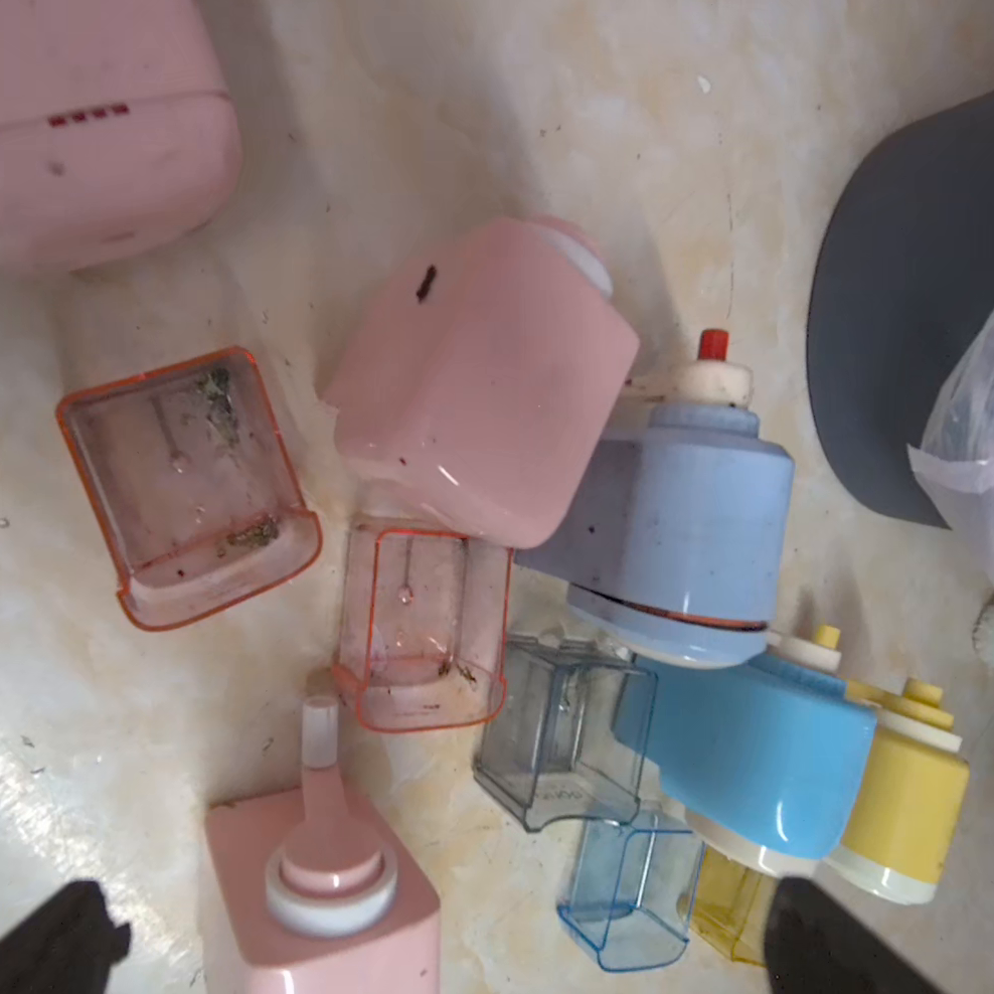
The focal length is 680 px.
> What's the forward offset of the pink sharpener @ [324, 981] from the fingertips along the tool axis in centimetres? No need to be exact.
4 cm
> Need to know: does aligning with the pink sharpener @ [324, 981] require a leftward move of the jaws?
yes
> From what the wrist cam shows, up or down to be dead-on the pink sharpener @ [324, 981]?
down
